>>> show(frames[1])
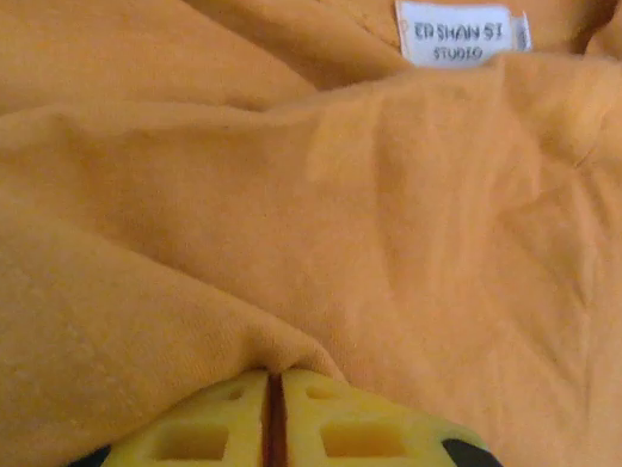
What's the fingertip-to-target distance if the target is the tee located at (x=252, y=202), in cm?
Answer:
about 3.9 cm
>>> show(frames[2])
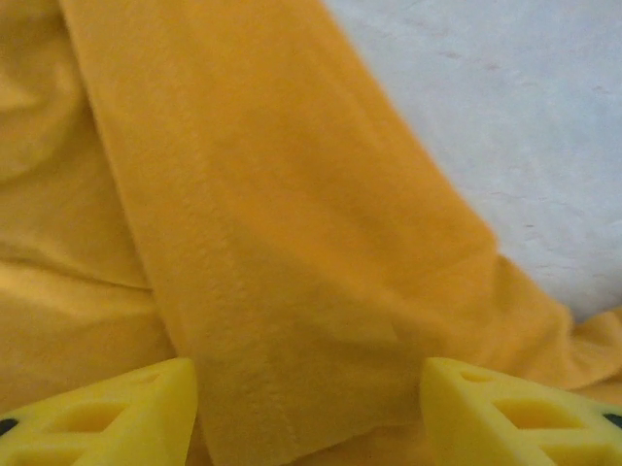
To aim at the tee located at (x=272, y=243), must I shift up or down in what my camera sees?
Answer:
up
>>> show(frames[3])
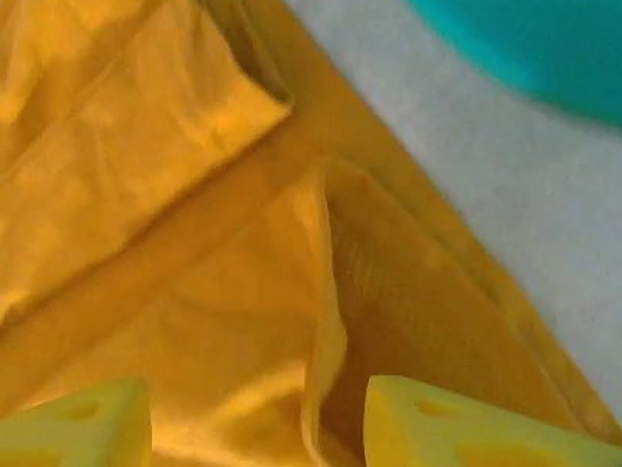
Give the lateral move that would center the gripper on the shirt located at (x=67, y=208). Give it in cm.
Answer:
5.4 cm to the left
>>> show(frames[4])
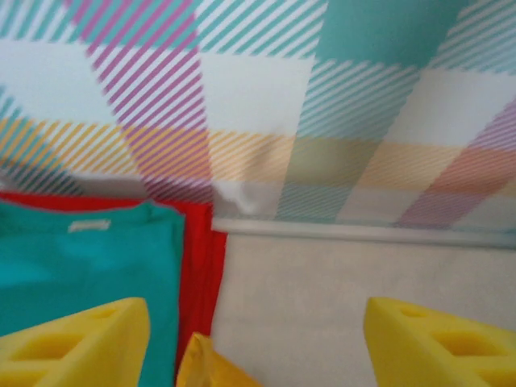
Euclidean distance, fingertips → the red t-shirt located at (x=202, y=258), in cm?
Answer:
about 29.2 cm
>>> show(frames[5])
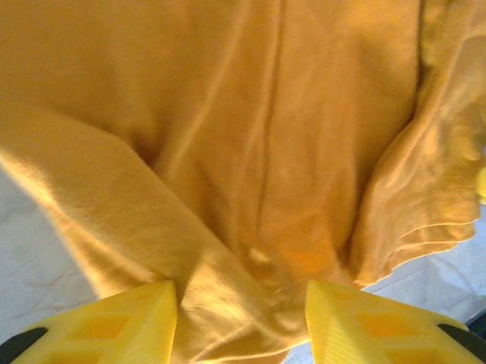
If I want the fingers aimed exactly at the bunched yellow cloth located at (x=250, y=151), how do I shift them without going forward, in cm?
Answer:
0.4 cm to the right, 3.7 cm up
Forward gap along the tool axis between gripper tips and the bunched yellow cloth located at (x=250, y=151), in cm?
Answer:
about 2.9 cm
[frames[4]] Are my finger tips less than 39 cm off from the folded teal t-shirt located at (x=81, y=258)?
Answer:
yes
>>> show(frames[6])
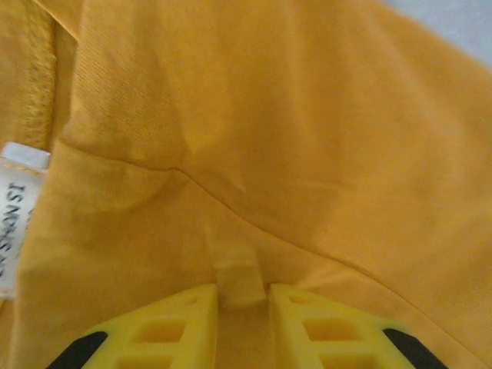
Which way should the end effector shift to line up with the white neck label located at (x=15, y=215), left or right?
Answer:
left
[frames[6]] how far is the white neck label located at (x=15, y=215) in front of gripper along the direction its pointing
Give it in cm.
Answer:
about 0.8 cm
